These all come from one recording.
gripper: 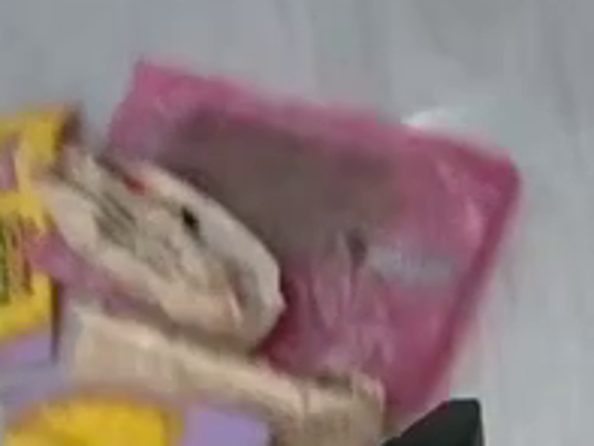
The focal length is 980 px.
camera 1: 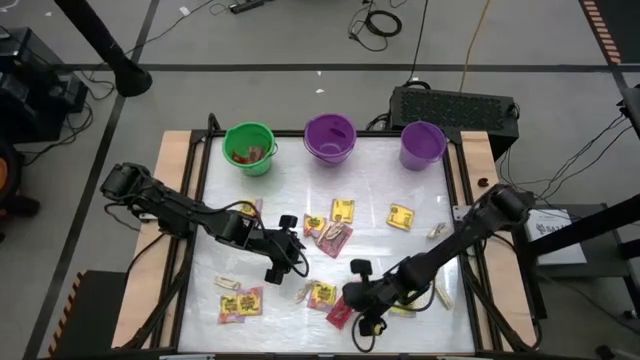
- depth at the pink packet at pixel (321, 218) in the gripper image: 244 millimetres.
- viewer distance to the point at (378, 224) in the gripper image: 238 millimetres.
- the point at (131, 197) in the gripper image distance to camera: 256 millimetres.
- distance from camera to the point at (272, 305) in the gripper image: 231 millimetres.
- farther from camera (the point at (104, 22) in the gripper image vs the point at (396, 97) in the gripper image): The point at (104, 22) in the gripper image.
